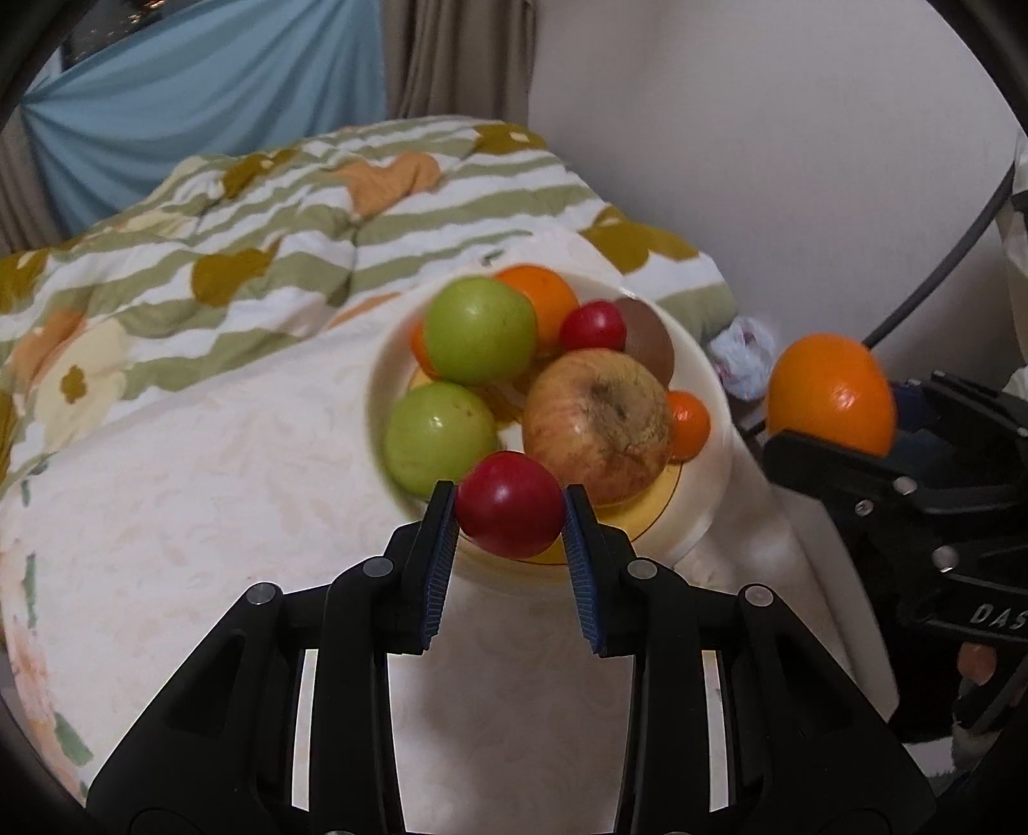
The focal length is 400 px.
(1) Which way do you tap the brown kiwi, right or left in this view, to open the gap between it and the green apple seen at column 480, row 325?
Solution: right
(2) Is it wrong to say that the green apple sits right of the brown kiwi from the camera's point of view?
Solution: yes
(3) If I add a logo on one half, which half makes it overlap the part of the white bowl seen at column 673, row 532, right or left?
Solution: right
